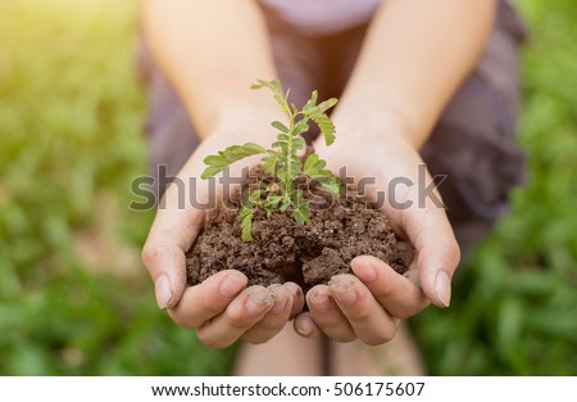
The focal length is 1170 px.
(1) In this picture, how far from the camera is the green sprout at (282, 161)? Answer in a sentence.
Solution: Looking through the camera, the green sprout at (282, 161) is about 68.1 cm away.
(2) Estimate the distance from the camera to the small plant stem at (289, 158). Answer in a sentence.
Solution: The depth of the small plant stem at (289, 158) is 68.1 cm.
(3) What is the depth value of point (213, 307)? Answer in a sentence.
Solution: The image puts point (213, 307) at a depth of 67.7 cm.
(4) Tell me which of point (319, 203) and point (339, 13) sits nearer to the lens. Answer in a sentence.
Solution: Of point (319, 203) and point (339, 13), the camera is closer to point (319, 203).
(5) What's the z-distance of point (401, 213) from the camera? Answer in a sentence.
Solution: The z-distance from the camera to point (401, 213) is 70.9 cm.
